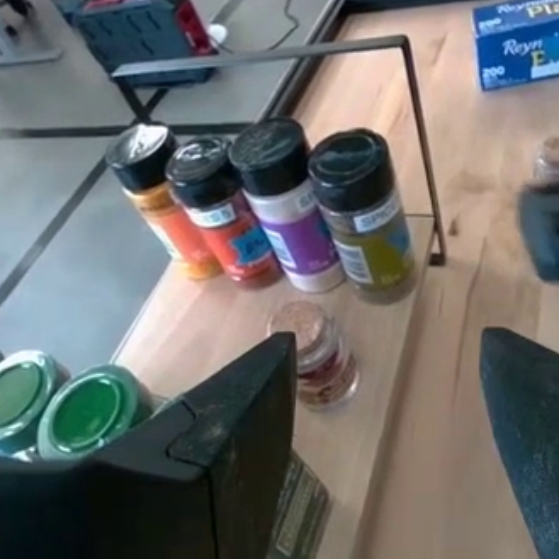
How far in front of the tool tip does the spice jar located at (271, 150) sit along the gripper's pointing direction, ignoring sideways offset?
Roughly 20.1 cm.

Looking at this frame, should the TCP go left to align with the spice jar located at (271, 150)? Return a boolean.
True

